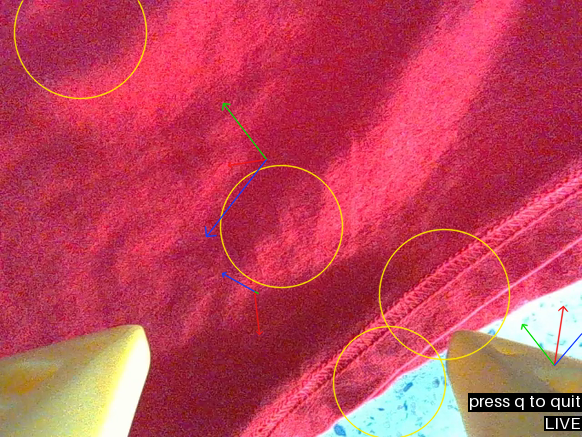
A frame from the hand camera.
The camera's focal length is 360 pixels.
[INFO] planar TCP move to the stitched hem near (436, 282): Right: 4.5 centimeters, up: 0.3 centimeters
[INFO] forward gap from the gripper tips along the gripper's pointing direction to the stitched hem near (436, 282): 2.4 centimeters
